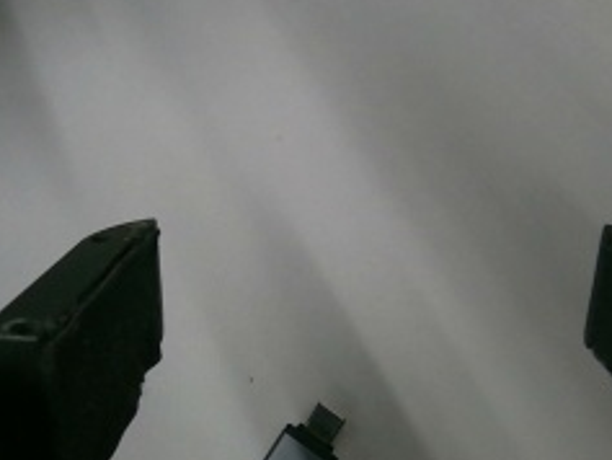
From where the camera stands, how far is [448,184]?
162 mm

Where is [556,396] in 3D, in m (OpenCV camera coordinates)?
(0.061, 0.041, 0.137)

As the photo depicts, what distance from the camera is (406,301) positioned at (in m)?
0.150

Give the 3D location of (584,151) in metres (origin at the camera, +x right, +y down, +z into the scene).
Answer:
(0.082, -0.023, 0.162)

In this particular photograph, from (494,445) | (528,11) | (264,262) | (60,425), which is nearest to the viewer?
(60,425)

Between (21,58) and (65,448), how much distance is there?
0.570ft

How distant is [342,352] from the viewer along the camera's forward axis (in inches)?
5.78

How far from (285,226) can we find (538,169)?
0.248 feet

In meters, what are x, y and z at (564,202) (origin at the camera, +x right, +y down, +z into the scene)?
(0.073, -0.008, 0.156)

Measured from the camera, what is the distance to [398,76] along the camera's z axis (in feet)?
0.589

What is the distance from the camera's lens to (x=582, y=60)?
174mm

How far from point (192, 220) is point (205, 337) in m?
0.035

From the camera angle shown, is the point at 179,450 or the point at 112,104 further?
the point at 112,104

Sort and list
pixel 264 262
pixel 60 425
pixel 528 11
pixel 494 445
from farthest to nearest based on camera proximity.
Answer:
pixel 528 11 > pixel 264 262 > pixel 494 445 > pixel 60 425

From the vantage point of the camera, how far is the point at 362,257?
0.514 feet

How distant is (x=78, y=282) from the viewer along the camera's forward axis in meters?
0.077

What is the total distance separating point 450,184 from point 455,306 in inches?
1.43

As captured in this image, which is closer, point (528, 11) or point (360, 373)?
point (360, 373)

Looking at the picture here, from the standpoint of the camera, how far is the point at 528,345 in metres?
0.142

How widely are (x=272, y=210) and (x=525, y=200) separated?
7.3 cm

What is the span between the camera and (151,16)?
0.202 metres

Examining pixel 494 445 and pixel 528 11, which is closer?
pixel 494 445

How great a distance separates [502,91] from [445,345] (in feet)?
0.270
